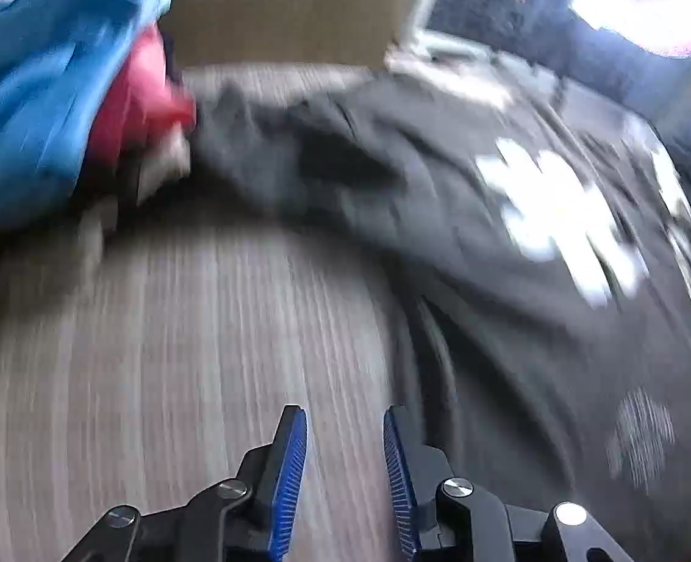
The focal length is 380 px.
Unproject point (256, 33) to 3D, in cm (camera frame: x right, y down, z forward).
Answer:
(-10.8, -30.7, 38.1)

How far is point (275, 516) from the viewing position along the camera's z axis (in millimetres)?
71

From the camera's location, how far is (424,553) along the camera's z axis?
0.061 meters

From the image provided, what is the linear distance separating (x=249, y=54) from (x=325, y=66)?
0.100 metres

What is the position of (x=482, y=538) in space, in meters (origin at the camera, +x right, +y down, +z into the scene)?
(0.027, 0.050, 0.058)

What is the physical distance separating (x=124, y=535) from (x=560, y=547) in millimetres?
91

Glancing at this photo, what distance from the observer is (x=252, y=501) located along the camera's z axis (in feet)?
0.241

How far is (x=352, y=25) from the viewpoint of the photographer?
399 millimetres

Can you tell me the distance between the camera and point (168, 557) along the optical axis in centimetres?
5.9

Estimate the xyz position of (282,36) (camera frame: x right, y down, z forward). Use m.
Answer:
(-0.077, -0.306, 0.393)

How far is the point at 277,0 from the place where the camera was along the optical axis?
0.356 metres

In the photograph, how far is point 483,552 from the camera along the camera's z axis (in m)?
0.054

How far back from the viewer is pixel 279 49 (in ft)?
1.325

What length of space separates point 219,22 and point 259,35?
54 millimetres

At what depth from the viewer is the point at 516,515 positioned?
6.8 centimetres
